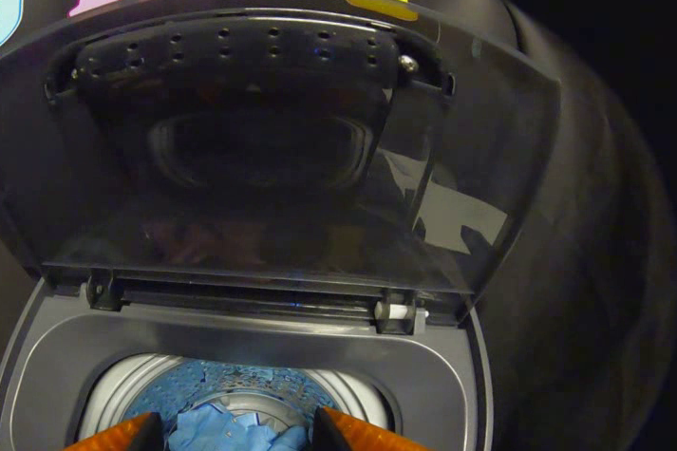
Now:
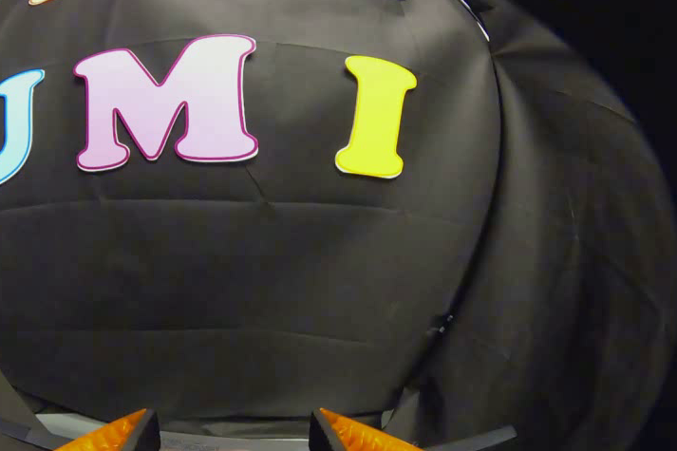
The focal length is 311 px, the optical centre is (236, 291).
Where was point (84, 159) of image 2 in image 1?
[74, 11]
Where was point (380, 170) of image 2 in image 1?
[393, 12]
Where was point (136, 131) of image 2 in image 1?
out of view
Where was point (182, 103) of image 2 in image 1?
out of view
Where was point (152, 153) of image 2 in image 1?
out of view
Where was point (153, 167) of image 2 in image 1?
[146, 3]
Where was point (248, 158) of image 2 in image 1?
out of view
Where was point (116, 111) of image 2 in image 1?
out of view
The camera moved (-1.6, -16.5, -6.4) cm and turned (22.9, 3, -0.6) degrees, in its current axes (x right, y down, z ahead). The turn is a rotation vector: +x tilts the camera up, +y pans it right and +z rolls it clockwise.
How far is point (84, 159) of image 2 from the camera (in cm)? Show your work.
Match in image 1: (74, 11)
Lens distortion: too large to triangulate
Depth ≈ 51.8 cm
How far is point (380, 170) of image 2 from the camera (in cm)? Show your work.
Match in image 1: (393, 12)
Lens distortion: too large to triangulate
Depth ≈ 54.2 cm
